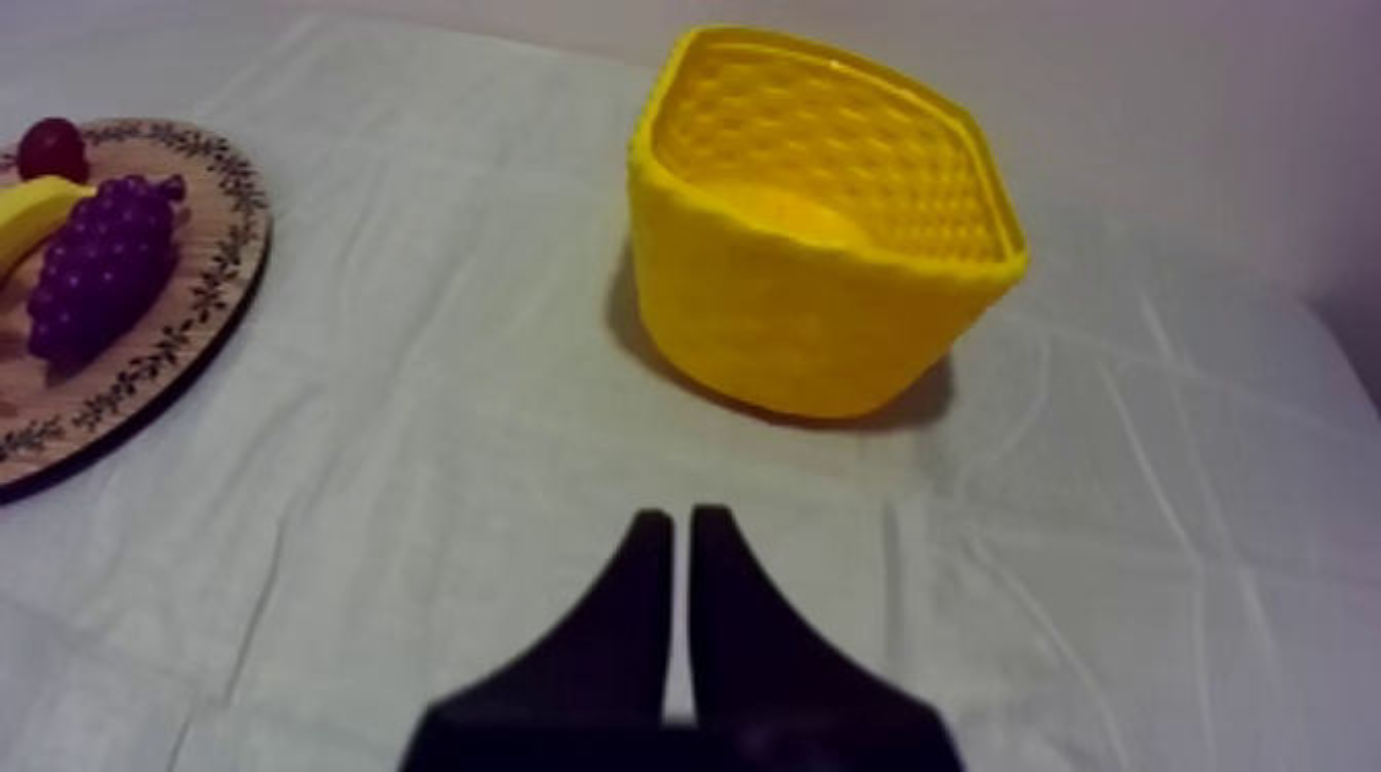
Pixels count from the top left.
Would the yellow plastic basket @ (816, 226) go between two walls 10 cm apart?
No

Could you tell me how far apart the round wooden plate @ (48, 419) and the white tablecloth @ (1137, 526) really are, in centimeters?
54.1

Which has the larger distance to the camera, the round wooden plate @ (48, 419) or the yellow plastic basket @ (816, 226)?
yellow plastic basket

